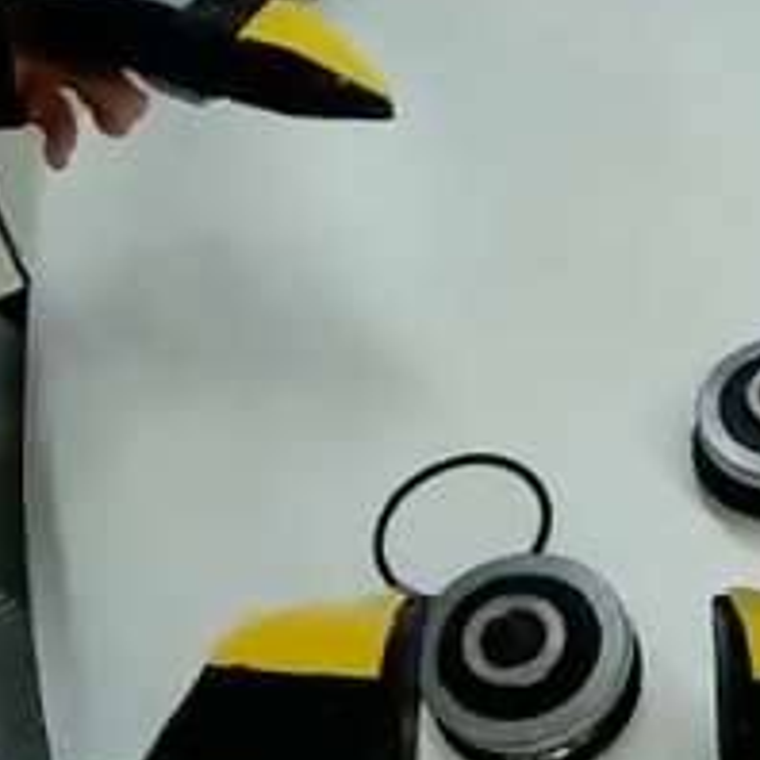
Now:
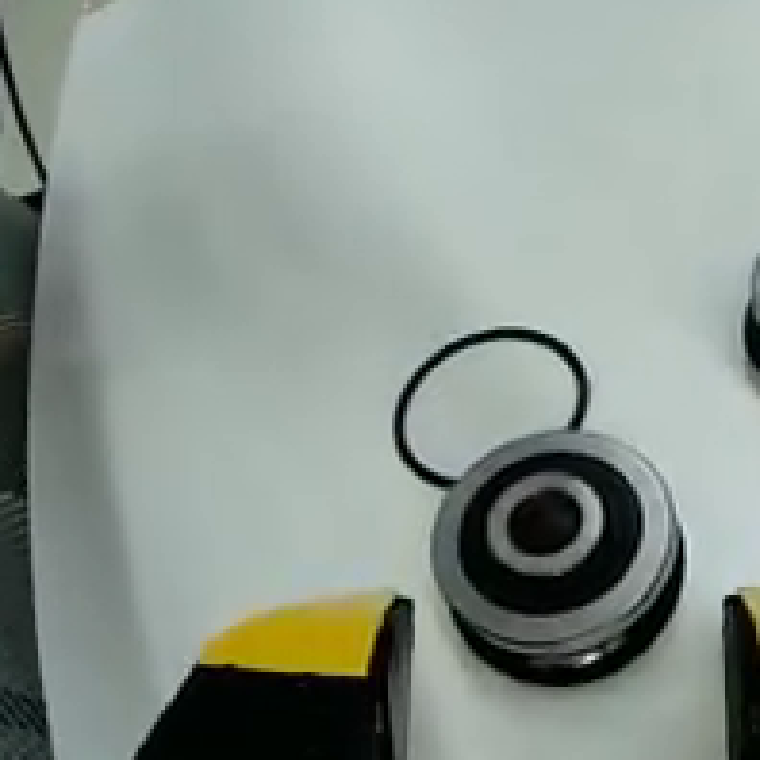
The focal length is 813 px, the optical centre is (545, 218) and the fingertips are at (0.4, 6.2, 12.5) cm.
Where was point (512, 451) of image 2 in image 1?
[482, 573]
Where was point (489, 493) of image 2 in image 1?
[463, 612]
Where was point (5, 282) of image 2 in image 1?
out of view
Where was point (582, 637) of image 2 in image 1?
[552, 736]
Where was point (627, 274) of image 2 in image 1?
[585, 396]
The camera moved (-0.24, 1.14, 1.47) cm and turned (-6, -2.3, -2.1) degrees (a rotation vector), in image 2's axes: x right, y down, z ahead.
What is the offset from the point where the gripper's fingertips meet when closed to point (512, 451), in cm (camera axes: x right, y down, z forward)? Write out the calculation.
Same point in image 1: (482, 573)
Lens distortion: too large to triangulate
Depth ≈ 13.8 cm
Right of the camera ≈ -0.6 cm
Down from the camera ≈ 4.1 cm
From the fingertips = (right, down, depth) - fingertips = (-0.6, 4.1, 13.8) - (0.4, 6.2, 12.5) = (-1.0, -2.1, 1.3) cm
Between the fingers? no
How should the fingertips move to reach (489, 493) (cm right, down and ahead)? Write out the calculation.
Same point in image 1: (463, 612)
Lens distortion: too large to triangulate
Depth ≈ 13.1 cm
Right of the camera ≈ -0.9 cm
Down from the camera ≈ 4.6 cm
From the fingertips = (right, down, depth) - fingertips = (-0.9, 4.6, 13.1) - (0.4, 6.2, 12.5) = (-1.3, -1.6, 0.6) cm
Between the fingers? maybe
